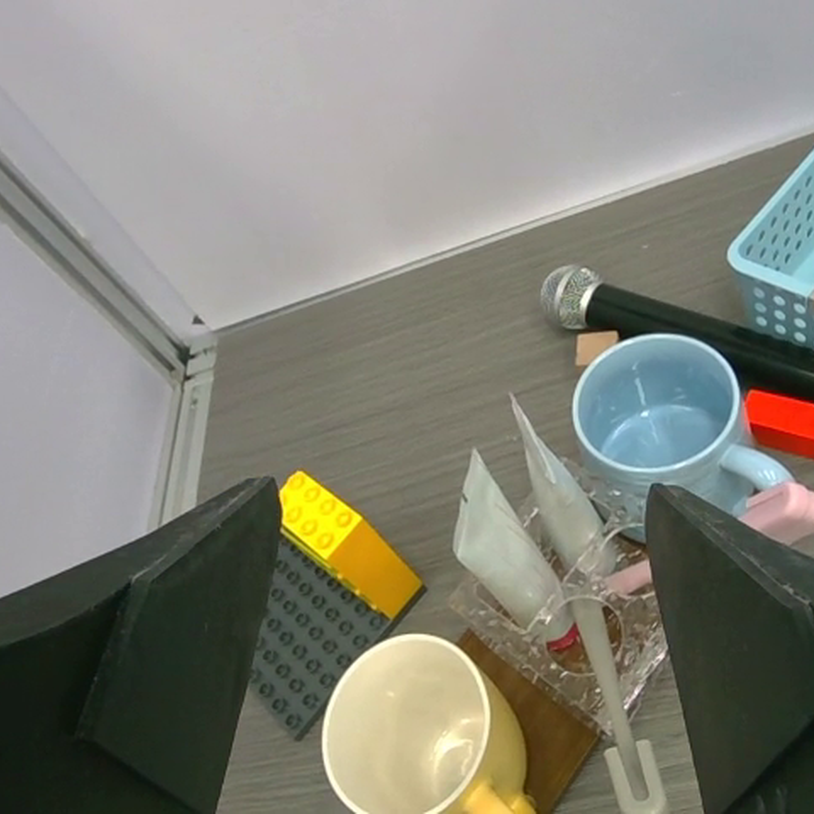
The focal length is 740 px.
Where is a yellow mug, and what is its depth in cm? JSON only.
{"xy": [426, 753], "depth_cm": 39.9}
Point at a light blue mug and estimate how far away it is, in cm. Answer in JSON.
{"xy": [660, 419], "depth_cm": 47.5}
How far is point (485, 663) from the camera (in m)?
0.433
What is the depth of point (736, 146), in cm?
66.0
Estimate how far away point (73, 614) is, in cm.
7.9
